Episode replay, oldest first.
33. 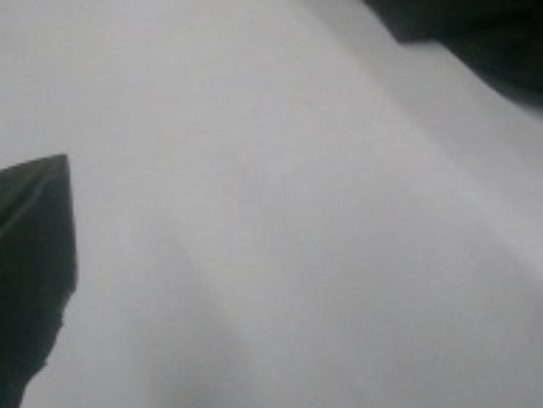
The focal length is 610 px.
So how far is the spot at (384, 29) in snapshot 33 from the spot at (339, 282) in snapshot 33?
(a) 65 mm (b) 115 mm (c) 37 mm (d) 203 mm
(b) 115 mm
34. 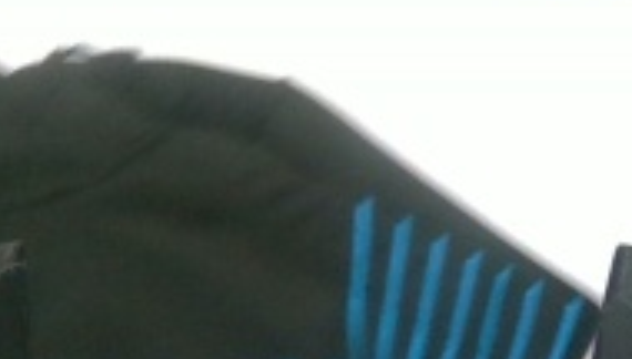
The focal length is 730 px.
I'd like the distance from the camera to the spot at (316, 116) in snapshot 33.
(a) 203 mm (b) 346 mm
(a) 203 mm
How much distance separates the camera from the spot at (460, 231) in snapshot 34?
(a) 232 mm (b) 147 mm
(a) 232 mm
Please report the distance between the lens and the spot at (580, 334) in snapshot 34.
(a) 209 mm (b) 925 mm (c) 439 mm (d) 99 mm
(a) 209 mm
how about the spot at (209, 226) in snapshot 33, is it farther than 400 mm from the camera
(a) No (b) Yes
(a) No
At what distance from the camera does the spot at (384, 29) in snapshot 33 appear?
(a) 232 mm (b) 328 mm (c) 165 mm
(a) 232 mm
